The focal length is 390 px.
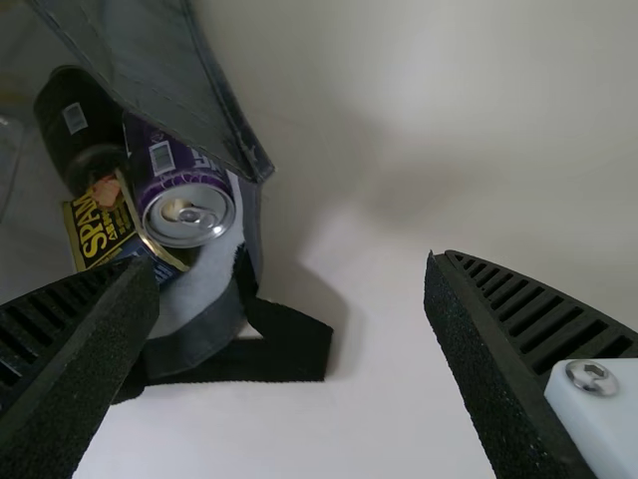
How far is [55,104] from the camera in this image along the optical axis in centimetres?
30.3

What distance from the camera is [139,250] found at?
237mm

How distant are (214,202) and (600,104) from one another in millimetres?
202

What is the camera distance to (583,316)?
0.077 meters

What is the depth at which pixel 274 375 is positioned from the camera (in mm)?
219

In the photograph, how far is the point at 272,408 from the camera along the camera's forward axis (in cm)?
21.5

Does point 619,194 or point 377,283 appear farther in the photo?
point 377,283

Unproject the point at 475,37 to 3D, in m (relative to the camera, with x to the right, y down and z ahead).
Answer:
(0.085, -0.110, 0.211)

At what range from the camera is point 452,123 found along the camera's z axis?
0.205 m

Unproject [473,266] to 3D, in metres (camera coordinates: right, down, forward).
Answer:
(0.040, 0.007, 0.102)

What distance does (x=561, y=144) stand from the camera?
176mm

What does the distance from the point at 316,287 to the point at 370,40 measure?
160mm

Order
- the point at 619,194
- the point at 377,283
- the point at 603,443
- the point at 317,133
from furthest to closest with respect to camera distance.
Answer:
the point at 317,133, the point at 377,283, the point at 619,194, the point at 603,443

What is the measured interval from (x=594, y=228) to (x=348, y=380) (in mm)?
131

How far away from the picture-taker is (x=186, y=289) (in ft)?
0.864

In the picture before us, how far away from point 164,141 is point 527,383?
0.230 meters

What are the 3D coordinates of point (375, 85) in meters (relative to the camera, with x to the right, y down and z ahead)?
(0.034, -0.093, 0.237)

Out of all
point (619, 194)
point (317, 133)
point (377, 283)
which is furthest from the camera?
point (317, 133)

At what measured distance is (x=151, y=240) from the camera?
23.9cm

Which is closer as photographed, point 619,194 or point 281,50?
point 619,194

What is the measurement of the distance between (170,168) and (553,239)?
0.198m

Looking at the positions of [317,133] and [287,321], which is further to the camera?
[317,133]

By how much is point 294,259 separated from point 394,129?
0.095 metres
